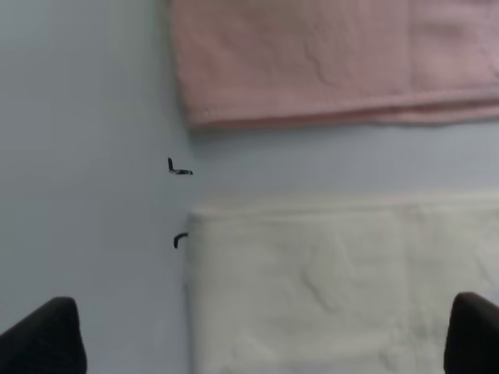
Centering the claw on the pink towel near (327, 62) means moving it 1.4 in right and 1.7 in up.
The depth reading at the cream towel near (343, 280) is 9.5 in.
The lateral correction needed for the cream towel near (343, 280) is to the right.
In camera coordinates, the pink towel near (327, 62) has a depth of 9.1 in.
